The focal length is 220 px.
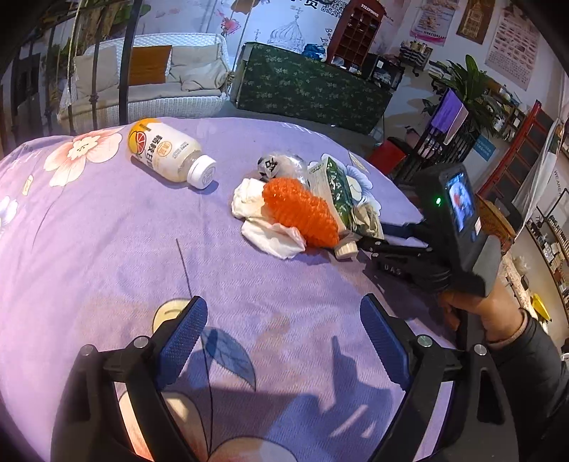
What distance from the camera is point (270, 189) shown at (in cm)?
20.2

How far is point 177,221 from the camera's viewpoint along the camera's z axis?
8.24 inches

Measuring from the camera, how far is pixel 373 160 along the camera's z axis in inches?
67.36

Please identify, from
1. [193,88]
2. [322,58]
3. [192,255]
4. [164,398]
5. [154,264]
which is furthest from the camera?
[322,58]

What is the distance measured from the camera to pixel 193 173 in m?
0.23

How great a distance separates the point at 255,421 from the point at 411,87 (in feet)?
10.68

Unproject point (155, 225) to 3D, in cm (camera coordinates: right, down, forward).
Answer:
(-13.4, -1.4, 19.6)

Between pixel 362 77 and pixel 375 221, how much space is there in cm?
286.7

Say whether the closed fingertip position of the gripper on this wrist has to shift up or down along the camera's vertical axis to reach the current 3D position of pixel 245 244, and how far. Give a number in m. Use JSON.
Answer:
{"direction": "up", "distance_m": 0.029}

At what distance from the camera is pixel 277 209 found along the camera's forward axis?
20.8cm

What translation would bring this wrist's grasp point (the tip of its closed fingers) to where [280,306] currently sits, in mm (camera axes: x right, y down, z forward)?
(-4, 24, 52)

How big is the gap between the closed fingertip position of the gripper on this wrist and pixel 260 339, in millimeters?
55

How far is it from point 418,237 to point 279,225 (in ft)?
0.58

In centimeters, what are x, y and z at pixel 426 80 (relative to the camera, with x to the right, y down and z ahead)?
(174.2, -195.4, 172.8)

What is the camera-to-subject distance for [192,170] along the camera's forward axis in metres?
0.23

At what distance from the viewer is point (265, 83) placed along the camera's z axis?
175.6 cm

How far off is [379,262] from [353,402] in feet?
0.46

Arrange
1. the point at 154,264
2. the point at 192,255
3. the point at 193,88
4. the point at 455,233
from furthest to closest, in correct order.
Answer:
1. the point at 193,88
2. the point at 192,255
3. the point at 154,264
4. the point at 455,233

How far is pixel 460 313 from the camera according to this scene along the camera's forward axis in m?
0.17

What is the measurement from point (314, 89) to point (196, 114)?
1507 mm

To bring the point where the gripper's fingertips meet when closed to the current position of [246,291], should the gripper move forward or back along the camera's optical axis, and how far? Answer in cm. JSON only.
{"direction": "forward", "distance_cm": 5.4}

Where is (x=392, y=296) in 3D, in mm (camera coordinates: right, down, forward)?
(123, 66, 225)

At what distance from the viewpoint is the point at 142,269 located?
163 mm

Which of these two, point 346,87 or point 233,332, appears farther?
point 346,87

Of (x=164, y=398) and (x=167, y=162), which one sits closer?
(x=164, y=398)

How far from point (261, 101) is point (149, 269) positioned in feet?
7.37

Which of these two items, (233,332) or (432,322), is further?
(432,322)
